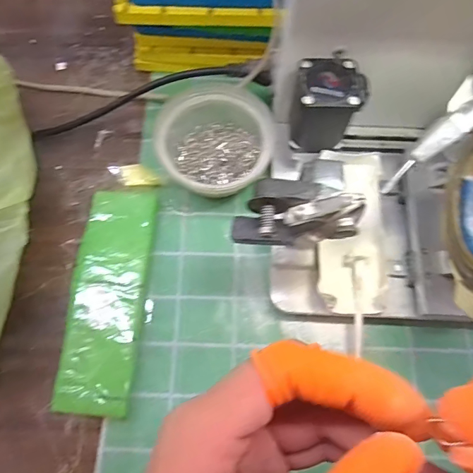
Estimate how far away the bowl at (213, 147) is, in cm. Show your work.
Edges: (152, 140), (275, 140)
Real size ≈ 10.8 cm
Size in pixels = 275 - 152 = 123 px
Focal length ≈ 400 px
Distance from the camera = focal length · real size / size in pixels = 400 · 10.8 / 123 = 35.1 cm
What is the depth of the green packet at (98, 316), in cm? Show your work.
Edges: (125, 189), (87, 415)
Real size ≈ 18.7 cm
Size in pixels = √((125 - 87)² + (415 - 189)²) = 229 px
Distance from the camera = focal length · real size / size in pixels = 400 · 18.7 / 229 = 32.7 cm
